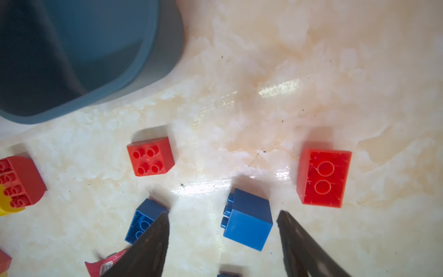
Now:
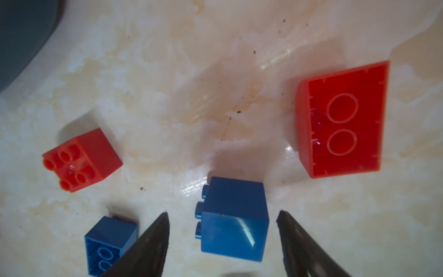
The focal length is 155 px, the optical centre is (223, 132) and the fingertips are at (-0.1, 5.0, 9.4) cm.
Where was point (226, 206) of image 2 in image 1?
[246, 209]
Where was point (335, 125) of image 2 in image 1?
[320, 176]
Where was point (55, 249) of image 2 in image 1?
[90, 215]
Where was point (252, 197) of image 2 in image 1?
[262, 207]
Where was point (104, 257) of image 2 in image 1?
[142, 228]
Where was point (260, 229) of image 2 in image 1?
[265, 229]
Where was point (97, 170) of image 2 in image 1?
[164, 165]
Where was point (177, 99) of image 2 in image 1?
[228, 134]
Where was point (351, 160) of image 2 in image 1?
[326, 198]
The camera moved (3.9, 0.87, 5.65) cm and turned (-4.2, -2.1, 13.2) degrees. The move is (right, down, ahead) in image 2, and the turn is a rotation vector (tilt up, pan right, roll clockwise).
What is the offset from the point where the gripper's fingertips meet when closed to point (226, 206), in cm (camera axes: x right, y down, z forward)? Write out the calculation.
In image 1: (246, 209)
Lens distortion: small
Corrected for the turn = (246, 209) rotated by (4.2, 2.1, -13.2) degrees = (266, 188)
Parallax in x = 266 - 226 = 40 px
Pixels from centre = 266 - 223 = 43 px
Depth = (focal length * move right - pixels from centre * move ahead) / parallax = (155 * 3.9 - 43 * 5.65) / 40 = (604.5 - 242.95) / 40 = 361.55 / 40 = 9.0 cm
Right of the camera ~ 0.1 cm
Down from the camera ~ 4.1 cm
From the fingertips = (right, down, depth) - fingertips = (0.1, 4.1, 9.0) - (-0.1, 5.0, 9.4) = (0.2, -0.9, -0.4) cm
Between the fingers? maybe
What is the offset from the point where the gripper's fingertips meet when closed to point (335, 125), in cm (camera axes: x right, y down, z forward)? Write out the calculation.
In image 1: (320, 176)
Lens distortion: small, but non-square pixels can throw off triangulation
Depth by eye ~ 7.7 cm
Right of the camera = (x - centre x) * depth / focal length = (335 - 223) * 7.7 / 155 = 5.6 cm
Down from the camera = (y - centre y) * depth / focal length = (125 - 132) * 7.7 / 155 = -0.3 cm
From the fingertips = (right, down, depth) - fingertips = (5.6, -0.3, 7.7) - (-0.1, 5.0, 9.4) = (5.7, -5.3, -1.7) cm
Between the fingers? no
